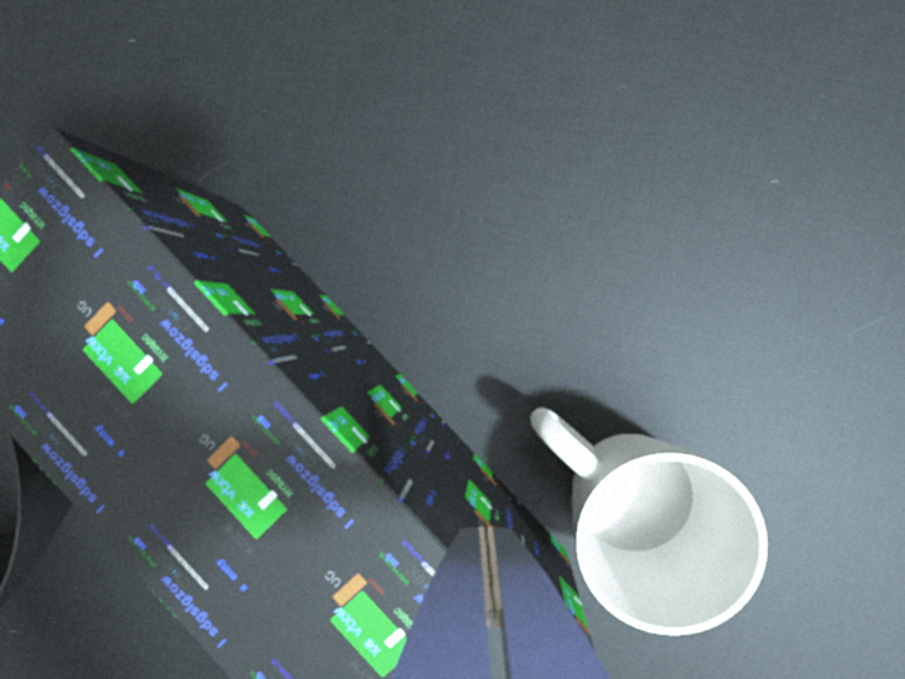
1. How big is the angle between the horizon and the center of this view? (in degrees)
84 degrees
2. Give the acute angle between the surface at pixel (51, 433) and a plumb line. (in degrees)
90 degrees
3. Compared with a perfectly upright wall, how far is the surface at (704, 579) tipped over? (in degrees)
5 degrees
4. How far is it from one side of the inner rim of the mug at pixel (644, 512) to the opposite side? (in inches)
2.6 inches
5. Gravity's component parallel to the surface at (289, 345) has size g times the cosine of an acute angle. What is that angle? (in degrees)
0 degrees
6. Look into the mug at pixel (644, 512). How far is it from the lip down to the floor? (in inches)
2.2 inches
